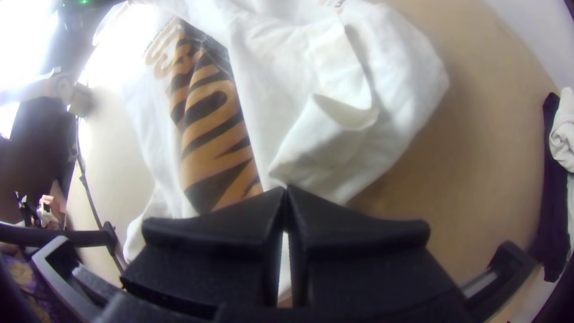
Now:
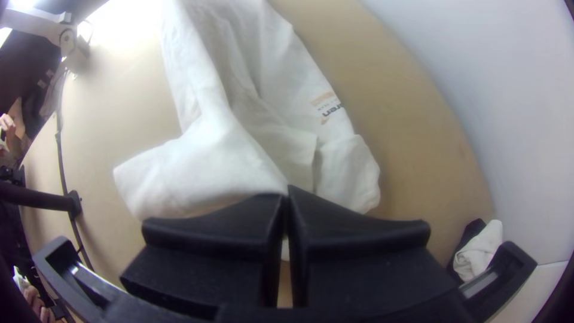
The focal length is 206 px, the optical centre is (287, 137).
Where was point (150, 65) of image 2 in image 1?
[145, 65]
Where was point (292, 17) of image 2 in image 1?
out of view
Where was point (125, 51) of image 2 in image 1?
[120, 70]
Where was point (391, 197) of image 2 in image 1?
[458, 83]
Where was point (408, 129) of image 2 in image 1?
[436, 11]
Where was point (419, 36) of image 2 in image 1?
out of view
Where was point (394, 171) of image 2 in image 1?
[446, 54]
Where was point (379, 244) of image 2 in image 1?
on the gripper
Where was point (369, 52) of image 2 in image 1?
out of view
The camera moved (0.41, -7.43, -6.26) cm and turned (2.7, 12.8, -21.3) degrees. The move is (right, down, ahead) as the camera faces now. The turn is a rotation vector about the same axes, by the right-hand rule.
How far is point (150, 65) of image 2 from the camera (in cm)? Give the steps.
Match in image 1: (145, 65)
Lens distortion: too large to triangulate
Depth by eye ≈ 29.1 cm
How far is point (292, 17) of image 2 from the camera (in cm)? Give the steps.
Match in image 1: out of view, so can't triangulate
Depth by eye ≈ 35.2 cm
